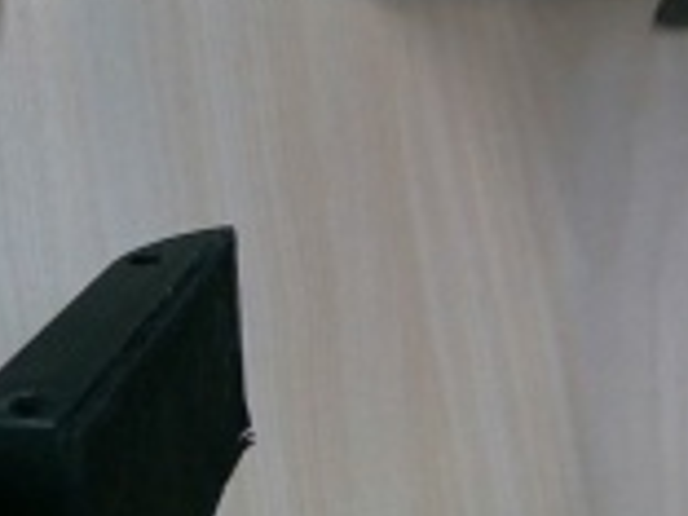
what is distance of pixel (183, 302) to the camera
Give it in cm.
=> Approximately 8.7 cm.
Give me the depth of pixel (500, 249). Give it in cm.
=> Approximately 26.0 cm.
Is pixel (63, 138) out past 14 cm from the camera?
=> Yes.
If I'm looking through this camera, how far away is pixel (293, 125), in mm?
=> Approximately 257 mm.
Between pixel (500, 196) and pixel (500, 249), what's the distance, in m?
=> Approximately 0.015 m.
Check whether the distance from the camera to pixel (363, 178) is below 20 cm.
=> No.
